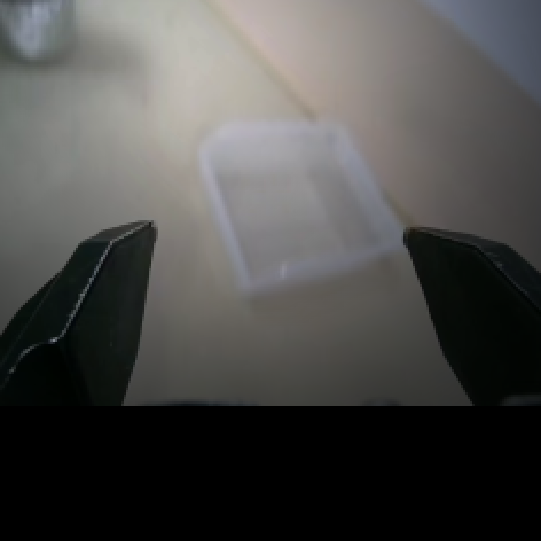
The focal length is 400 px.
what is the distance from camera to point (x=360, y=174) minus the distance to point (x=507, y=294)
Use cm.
The extra depth of point (x=360, y=174) over point (x=507, y=294) is 23.7 cm.
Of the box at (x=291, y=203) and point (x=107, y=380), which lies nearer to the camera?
Measured from the camera, the closer of the box at (x=291, y=203) and point (x=107, y=380) is point (x=107, y=380).
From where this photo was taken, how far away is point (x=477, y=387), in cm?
Point (x=477, y=387) lies at roughly 7.7 cm from the camera.
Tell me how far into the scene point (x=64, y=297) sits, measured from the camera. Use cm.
The camera sees point (x=64, y=297) at a depth of 6.2 cm.
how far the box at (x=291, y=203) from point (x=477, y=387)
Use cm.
The distance of the box at (x=291, y=203) from point (x=477, y=387) is about 19.5 cm.
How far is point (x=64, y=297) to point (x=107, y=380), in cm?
From point (x=64, y=297) to point (x=107, y=380) it is 1.7 cm.
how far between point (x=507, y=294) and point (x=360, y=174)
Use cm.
A string stretched from point (x=507, y=294) to point (x=360, y=174) would measure 24.1 cm.
